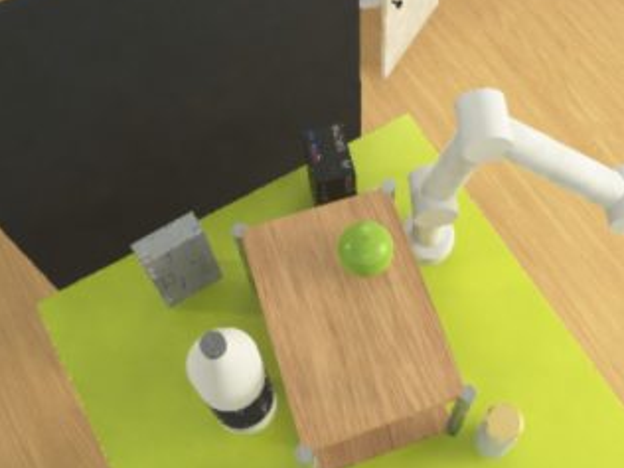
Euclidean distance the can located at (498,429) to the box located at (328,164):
0.45 m
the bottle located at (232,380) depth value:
1.05 m
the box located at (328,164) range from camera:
1.26 m
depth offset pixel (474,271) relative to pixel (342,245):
0.27 m
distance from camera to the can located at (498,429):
1.12 m
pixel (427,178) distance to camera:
1.18 m
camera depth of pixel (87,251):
1.71 m
